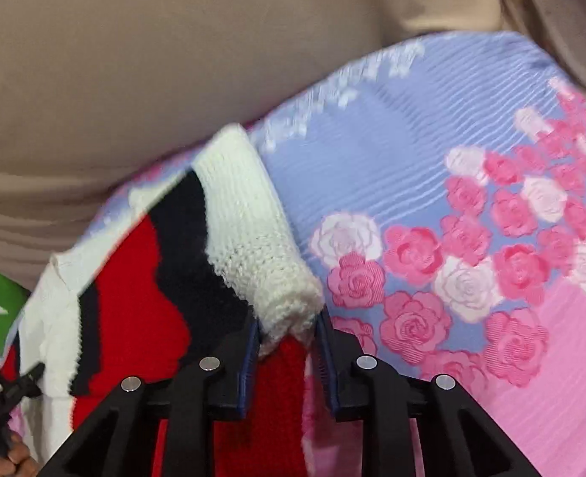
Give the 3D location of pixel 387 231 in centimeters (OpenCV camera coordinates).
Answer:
(4.9, -0.4, 12.8)

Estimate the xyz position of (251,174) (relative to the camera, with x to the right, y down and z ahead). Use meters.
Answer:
(-0.026, -0.041, 0.161)

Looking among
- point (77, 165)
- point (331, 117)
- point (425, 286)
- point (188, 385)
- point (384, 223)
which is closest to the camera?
point (188, 385)

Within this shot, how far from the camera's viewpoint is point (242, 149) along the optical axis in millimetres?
178

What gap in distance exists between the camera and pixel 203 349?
0.121m

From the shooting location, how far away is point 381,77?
7.13 inches

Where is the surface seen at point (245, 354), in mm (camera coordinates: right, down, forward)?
(-16, 39, 80)

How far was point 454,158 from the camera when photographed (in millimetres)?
136

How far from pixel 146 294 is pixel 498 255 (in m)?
0.212

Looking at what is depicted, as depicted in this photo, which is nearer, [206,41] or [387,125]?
[387,125]

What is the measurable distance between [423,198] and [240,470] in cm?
16.3

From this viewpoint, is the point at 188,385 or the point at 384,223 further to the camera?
the point at 384,223

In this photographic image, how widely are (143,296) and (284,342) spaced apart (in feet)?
0.370

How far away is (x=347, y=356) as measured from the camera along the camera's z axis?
0.079 meters

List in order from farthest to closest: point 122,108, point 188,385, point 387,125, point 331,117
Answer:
1. point 122,108
2. point 331,117
3. point 387,125
4. point 188,385

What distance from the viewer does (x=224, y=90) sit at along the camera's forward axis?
9.96 inches

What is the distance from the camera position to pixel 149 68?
0.203m

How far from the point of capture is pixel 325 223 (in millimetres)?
145

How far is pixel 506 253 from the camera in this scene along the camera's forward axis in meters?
0.097

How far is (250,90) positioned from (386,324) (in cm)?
27.3

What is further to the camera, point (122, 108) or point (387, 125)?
point (122, 108)

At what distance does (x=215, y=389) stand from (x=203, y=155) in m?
0.173

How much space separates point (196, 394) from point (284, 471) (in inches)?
2.51
